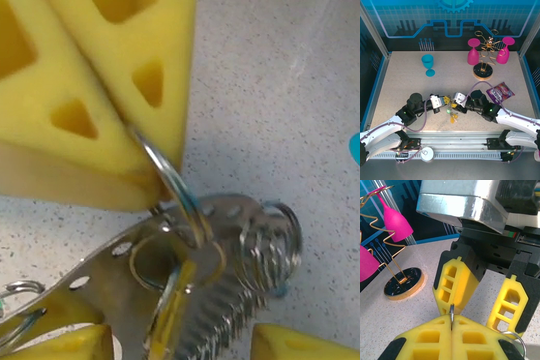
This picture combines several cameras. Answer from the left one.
Q1. how far is the yellow-headed key @ <173, 316> off the gripper line vertically in the hand cam
Report lengths in cm.
A1. Up: 1.0 centimeters.

Q2. The gripper needs to line up with the yellow-headed key @ <173, 316>; what side-to-side move does that take? Report lengths in cm.
A2. Left: 0.2 centimeters.

Q3. The yellow-headed key @ <173, 316> is how far from the camera? Report lengths in cm.
A3. 8.7 centimeters.

